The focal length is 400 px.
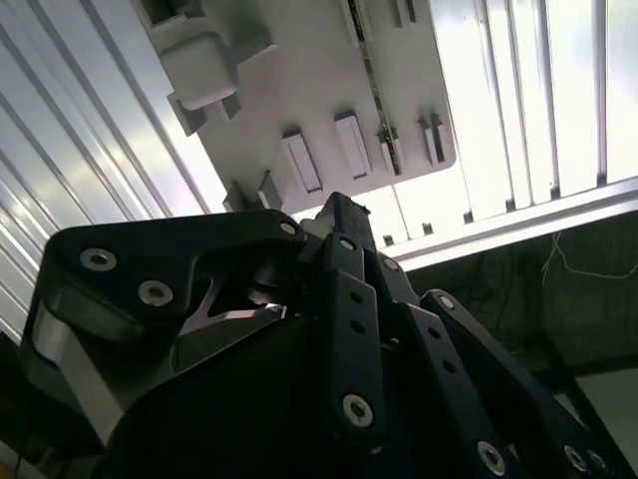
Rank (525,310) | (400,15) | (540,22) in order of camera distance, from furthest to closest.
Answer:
(525,310) → (540,22) → (400,15)

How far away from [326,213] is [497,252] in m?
1.335

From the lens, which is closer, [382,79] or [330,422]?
[330,422]

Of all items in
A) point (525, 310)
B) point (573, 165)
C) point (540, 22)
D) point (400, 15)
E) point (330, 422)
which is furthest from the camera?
point (525, 310)

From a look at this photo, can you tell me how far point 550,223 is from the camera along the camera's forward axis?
378 millimetres

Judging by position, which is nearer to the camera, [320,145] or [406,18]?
[406,18]

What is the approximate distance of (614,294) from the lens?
1433 millimetres

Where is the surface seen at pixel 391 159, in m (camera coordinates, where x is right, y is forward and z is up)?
(0.060, 0.323, 0.063)

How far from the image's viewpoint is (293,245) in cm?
11.2

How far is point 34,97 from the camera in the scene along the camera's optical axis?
0.338 meters

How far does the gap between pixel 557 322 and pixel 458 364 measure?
1702mm

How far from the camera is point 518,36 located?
0.297 metres

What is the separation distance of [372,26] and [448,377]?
0.280 meters

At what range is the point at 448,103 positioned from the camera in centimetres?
32.5

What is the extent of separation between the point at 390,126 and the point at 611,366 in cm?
183.9

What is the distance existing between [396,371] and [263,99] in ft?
0.919

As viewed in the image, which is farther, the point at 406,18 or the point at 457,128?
the point at 457,128

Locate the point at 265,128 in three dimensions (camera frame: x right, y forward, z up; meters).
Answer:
(-0.044, 0.335, 0.092)

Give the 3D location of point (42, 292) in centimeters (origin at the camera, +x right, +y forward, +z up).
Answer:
(-5.2, 7.3, -1.1)

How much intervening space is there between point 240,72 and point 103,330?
0.284 metres

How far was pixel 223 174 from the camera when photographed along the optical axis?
14.21 inches

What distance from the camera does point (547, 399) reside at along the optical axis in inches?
3.70

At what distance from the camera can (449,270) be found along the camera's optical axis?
138.6cm
